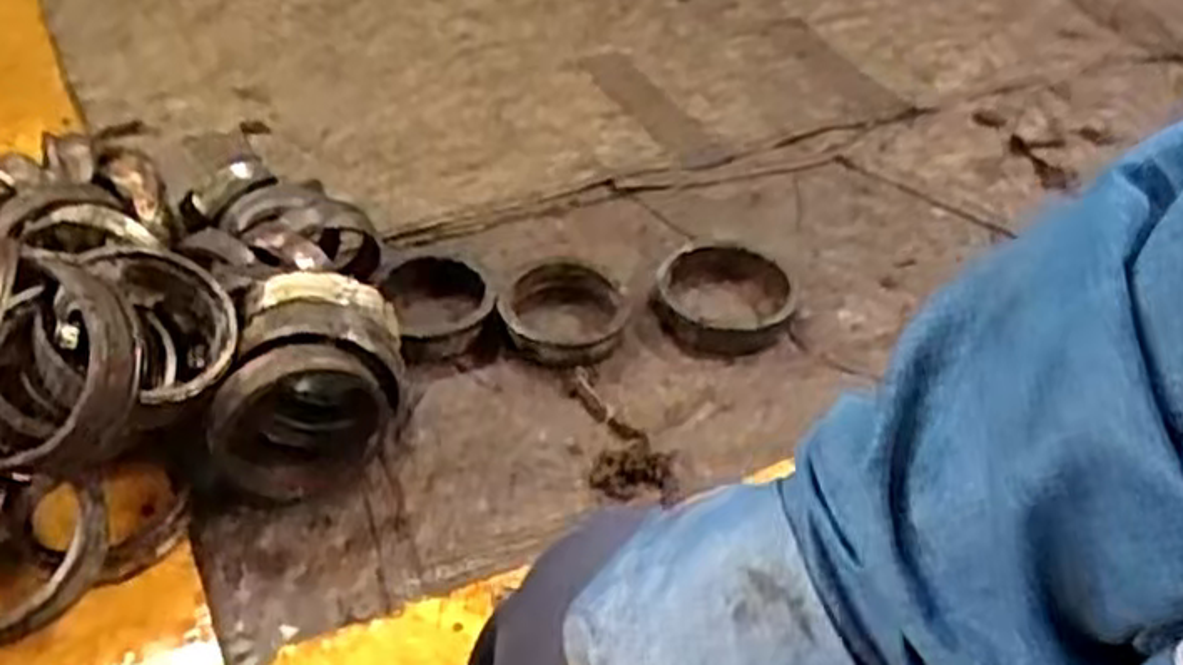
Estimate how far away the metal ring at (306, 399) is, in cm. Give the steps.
Opposite edges: (305, 270), (305, 498)
Physical size ≈ 20.5 cm
Size in the image = 498 - 270 = 228 px
Focal length ≈ 1140 px
Distance from the camera = focal length × physical size / size in the image = 1140 × 20.5 / 228 = 102.5 cm
